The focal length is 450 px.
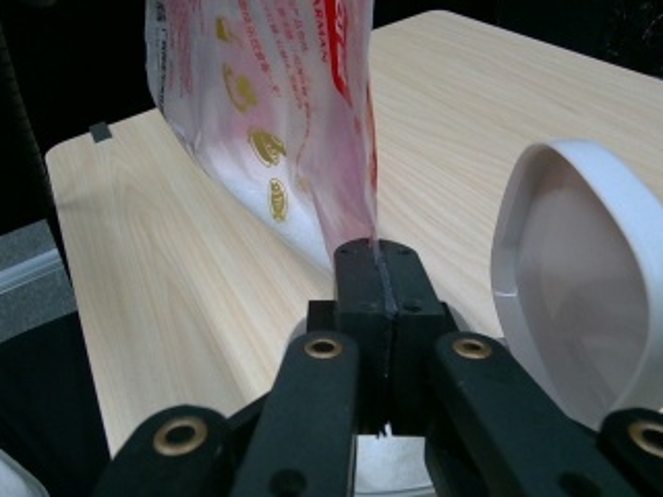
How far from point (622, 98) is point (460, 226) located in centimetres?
25.8

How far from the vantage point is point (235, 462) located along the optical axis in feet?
0.20

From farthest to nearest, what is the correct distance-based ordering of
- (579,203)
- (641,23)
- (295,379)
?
(641,23) → (579,203) → (295,379)

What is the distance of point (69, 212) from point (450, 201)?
1.168 ft

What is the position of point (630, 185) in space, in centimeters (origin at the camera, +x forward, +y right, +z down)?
(9.9, 6.7, -1.4)

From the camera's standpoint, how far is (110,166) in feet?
1.58

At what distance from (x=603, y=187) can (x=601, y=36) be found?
5.514 feet

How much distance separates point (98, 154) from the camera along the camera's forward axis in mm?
503

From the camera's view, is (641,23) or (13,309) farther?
(641,23)

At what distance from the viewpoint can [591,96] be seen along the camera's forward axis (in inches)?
18.26

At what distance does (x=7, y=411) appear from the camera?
14.01 inches

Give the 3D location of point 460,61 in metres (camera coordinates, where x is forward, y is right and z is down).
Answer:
(0.556, 0.161, -0.233)

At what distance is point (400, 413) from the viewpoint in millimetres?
81

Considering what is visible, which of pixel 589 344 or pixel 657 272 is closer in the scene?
pixel 657 272

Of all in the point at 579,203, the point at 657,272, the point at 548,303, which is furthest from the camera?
the point at 548,303

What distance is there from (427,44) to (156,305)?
1.603ft

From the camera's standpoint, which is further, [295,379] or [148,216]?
[148,216]

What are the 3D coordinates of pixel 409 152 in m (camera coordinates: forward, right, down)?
(0.431, 0.074, -0.092)

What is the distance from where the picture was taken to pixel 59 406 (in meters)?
0.37

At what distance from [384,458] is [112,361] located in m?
0.19

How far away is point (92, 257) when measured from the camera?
1.249 feet

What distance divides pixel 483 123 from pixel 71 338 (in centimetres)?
45.3

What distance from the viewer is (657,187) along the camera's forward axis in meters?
0.36
